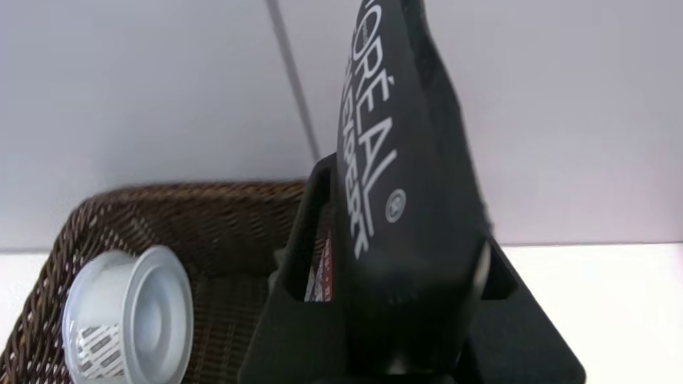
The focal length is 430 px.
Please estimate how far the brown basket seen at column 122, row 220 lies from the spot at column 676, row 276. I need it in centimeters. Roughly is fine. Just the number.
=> 44
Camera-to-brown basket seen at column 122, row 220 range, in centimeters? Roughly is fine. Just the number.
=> 33
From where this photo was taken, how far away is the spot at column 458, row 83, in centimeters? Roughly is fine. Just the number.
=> 23
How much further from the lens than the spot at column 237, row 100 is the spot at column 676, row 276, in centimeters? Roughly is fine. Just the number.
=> 9
